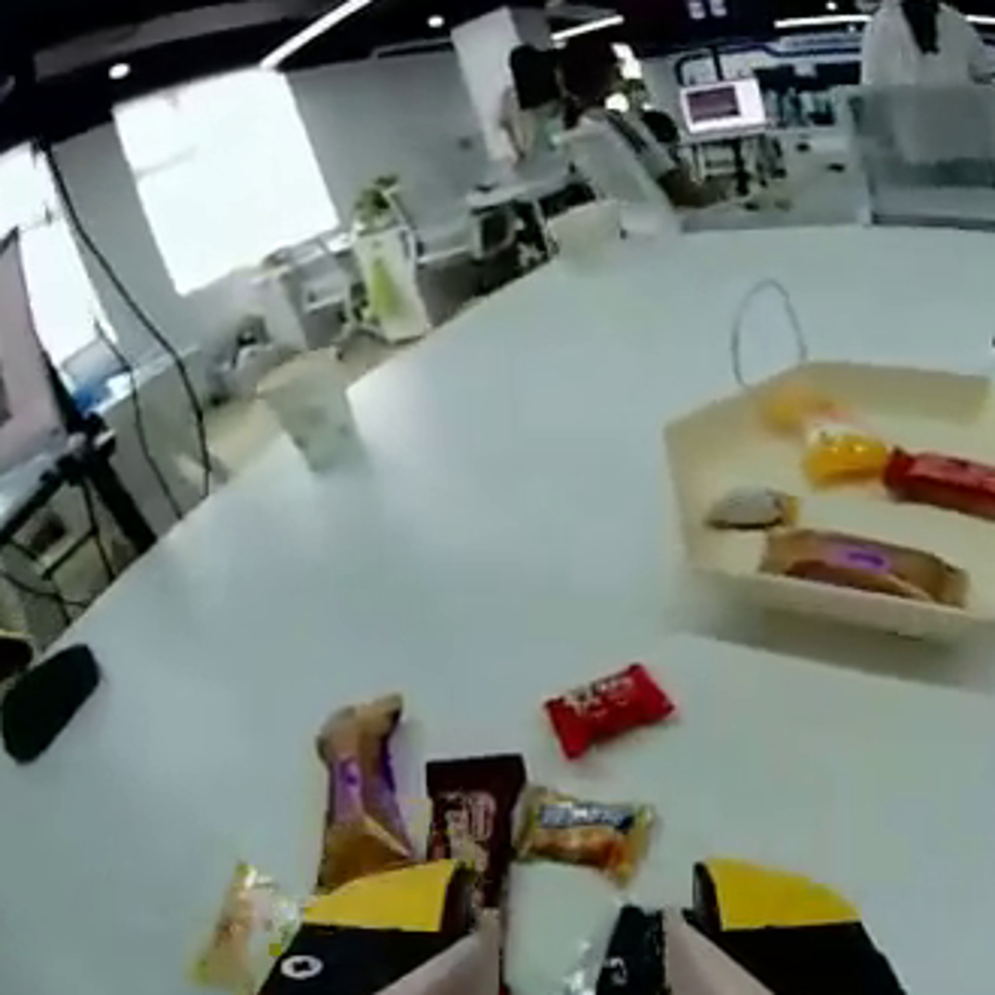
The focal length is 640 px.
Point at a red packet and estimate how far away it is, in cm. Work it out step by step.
Pixel: (621, 703)
Opposite edges: (554, 732), (656, 687)
Apparent size = √((656 − 554)² + (732 − 687)²) = 111 px
True size ≈ 4.0 cm
Distance from the camera = focal length × true size / apparent size = 640 × 4.0 / 111 = 23.1 cm
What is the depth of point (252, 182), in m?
3.841
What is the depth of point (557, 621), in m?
0.278
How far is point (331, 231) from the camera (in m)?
4.440
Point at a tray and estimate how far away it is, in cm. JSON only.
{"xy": [724, 446], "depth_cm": 33.0}
